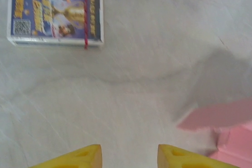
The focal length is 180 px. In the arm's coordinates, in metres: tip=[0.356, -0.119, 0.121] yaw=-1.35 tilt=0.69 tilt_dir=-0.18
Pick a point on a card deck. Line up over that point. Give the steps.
Card deck: pixel (56, 14)
Going straight down, the gripper lands at: (99, 136)
Error right in the picture ≈ -0.048 m
Error up in the picture ≈ 0.118 m
Picture right, in the arm's axes = (cos(yaw), sin(yaw)) = (cos(-1.35), sin(-1.35)) = (0.219, -0.976)
Picture up, in the arm's axes = (-sin(yaw), cos(yaw)) = (0.976, 0.219)
Move = error right × picture right + error up × picture up = -0.048 × (0.219, -0.976) + 0.118 × (0.976, 0.219) = (0.105, 0.073) m
Goal = tip + move = (0.356, -0.119) + (0.105, 0.073) = (0.461, -0.046) m
Length of the move = √(0.105² + 0.073²) = 0.128 m
Lined up to begin with (within 0.02 m)? 0.128 ≥ 0.02, so no
